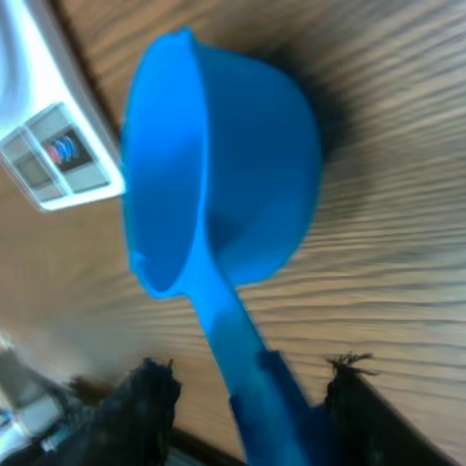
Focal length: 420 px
Q: Where along the depth axis is the blue scoop at pixel 223,154, counting from the camera?
(A) 7.1 cm (B) 10.8 cm (C) 16.4 cm
A: (B)
Q: How far apart sideways are the gripper tips and the blue scoop at pixel 223,154, and in what direction?
A: 0.8 cm left.
Q: Can you tell me the distance from the gripper's fingers to the white scale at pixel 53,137?
(A) 93.1 cm (B) 58.6 cm (C) 36.9 cm (D) 23.2 cm
A: (D)
